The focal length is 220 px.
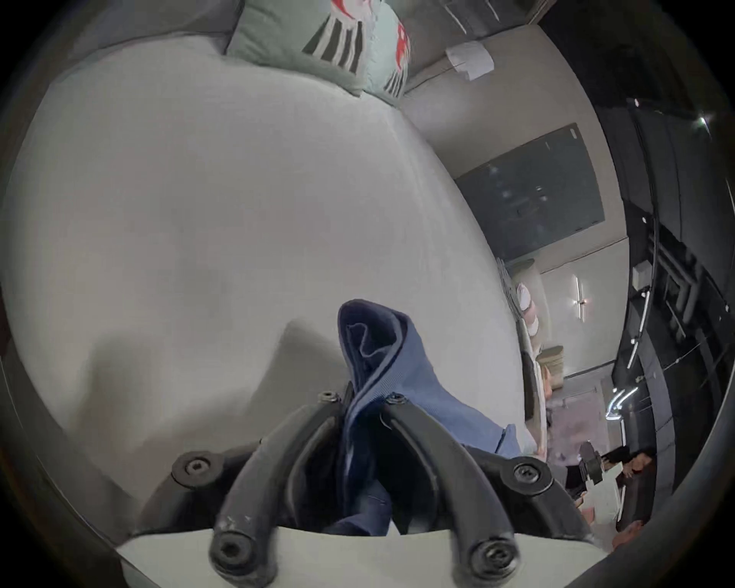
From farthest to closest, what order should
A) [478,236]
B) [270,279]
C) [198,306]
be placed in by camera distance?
[478,236], [270,279], [198,306]

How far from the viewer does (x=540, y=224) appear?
227.3 centimetres

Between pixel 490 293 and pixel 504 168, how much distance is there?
230.0 cm

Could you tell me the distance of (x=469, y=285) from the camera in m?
0.57

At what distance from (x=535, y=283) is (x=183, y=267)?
362.5cm

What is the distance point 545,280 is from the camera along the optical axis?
8.863ft

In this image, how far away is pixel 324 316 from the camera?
7.17 inches

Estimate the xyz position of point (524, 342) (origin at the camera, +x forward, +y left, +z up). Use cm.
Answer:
(191.6, -168.3, -53.0)

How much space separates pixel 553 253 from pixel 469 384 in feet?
10.95

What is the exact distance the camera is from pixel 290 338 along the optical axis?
5.97 inches

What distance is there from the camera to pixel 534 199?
2.12 meters

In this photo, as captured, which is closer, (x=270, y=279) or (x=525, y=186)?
(x=270, y=279)

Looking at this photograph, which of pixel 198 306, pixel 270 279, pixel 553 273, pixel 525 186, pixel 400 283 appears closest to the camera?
pixel 198 306

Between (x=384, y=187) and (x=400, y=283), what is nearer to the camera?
(x=400, y=283)

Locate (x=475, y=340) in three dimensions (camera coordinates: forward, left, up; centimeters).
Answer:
(46.8, -25.3, -11.1)

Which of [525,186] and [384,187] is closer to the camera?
[384,187]

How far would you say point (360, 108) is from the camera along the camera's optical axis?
1.493ft

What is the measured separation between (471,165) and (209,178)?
2906 mm

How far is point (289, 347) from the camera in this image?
5.85 inches

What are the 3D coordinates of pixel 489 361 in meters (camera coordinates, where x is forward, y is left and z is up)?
(0.518, -0.333, -0.186)

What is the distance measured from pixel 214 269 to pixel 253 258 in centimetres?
3.2

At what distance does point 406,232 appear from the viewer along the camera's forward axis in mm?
358

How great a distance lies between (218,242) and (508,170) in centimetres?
304.0
